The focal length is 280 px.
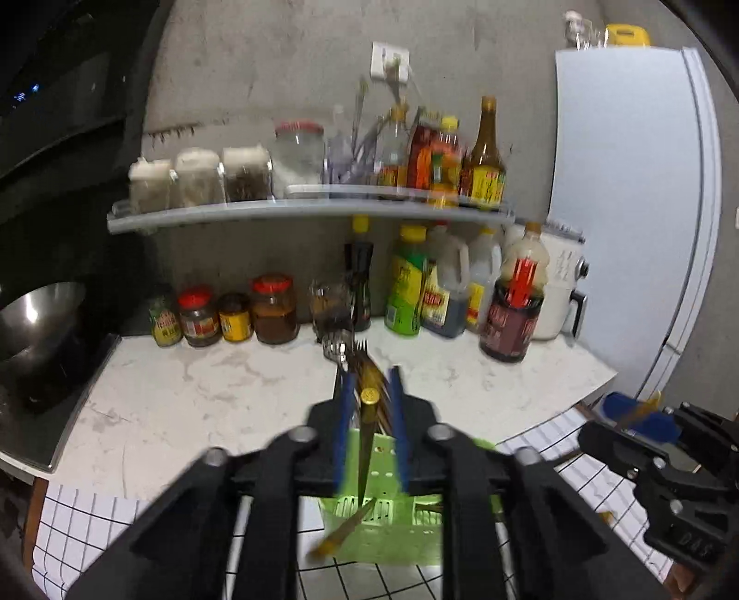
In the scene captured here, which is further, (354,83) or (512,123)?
(512,123)

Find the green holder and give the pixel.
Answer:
(383, 517)

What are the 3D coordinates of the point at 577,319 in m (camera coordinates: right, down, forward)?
(0.539, 0.021, 0.593)

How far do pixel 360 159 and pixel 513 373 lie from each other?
20.32 inches

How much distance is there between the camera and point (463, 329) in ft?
2.218

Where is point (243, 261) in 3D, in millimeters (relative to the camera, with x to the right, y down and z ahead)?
(-262, -105, 548)

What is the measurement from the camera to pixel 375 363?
53.8cm

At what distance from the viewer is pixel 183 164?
1.134ft

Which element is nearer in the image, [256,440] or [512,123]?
[256,440]

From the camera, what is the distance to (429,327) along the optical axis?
0.663 metres

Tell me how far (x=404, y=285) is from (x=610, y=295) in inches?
22.23

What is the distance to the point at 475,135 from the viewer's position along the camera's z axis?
57.8 centimetres

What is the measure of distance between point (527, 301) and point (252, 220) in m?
0.573

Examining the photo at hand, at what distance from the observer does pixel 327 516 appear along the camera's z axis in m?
0.160

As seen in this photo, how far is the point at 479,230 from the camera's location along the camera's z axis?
63.0 cm

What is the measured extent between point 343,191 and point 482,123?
35.5cm

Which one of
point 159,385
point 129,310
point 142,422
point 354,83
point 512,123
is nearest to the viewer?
point 142,422

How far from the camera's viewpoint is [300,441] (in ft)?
0.249
